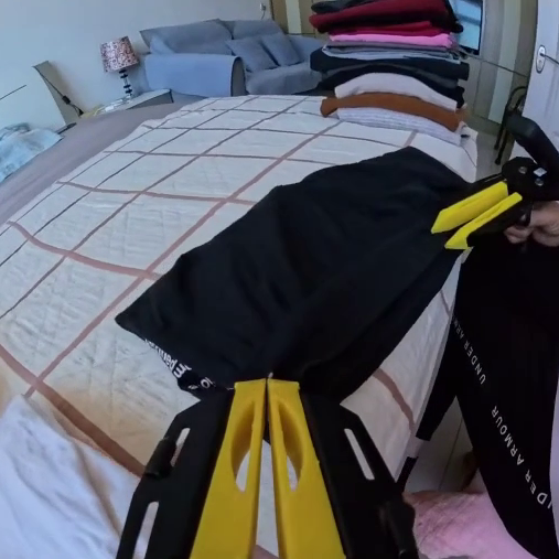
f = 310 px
camera-to-pixel (113, 152) distance ... 870 mm.
more distant: pixel (190, 164) or pixel (41, 377) ... Pixel (190, 164).
pixel (121, 222) minus pixel (83, 320) depth ... 169 mm.
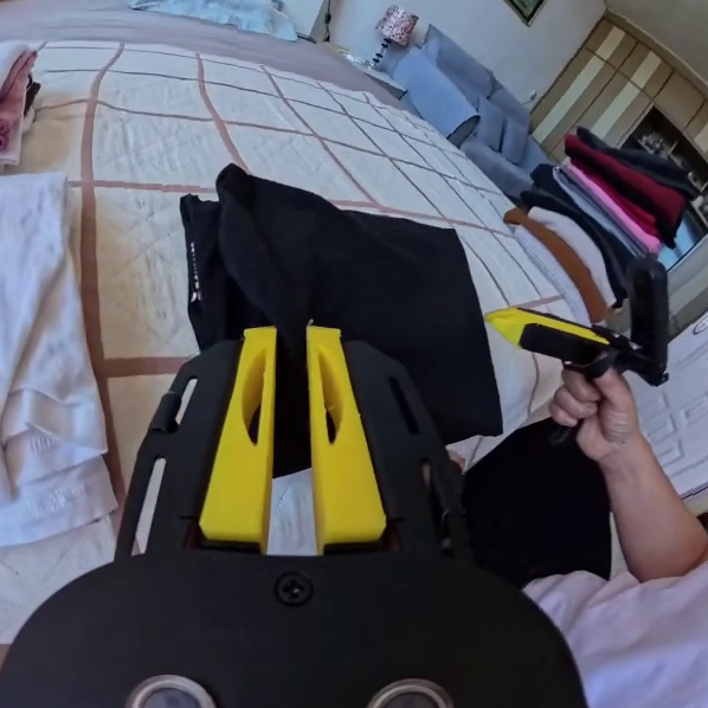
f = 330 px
camera-to-pixel (497, 133) distance ... 2575 mm.
more distant: pixel (62, 87) or pixel (398, 495) ... Pixel (62, 87).
pixel (419, 166) minus pixel (7, 304) depth ... 618 mm.
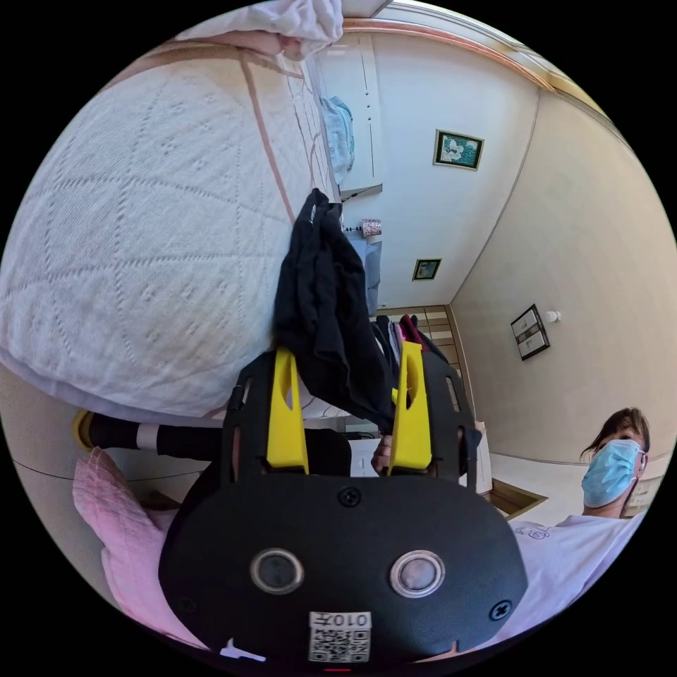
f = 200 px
camera-to-pixel (381, 278) distance ... 3537 mm.
more distant: pixel (364, 175) or pixel (242, 256) ... Pixel (364, 175).
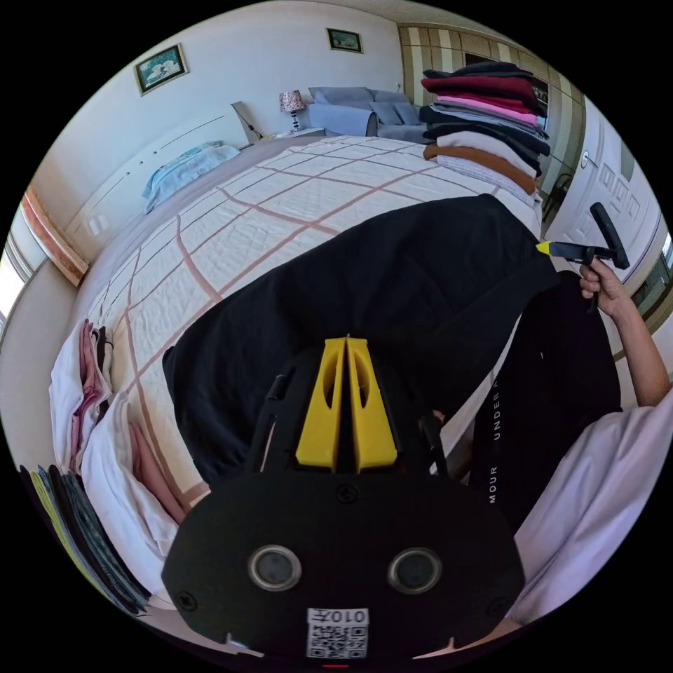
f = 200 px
camera-to-pixel (193, 384) distance ... 150 mm.
more distant: pixel (484, 467) or pixel (197, 368) ... Pixel (484, 467).
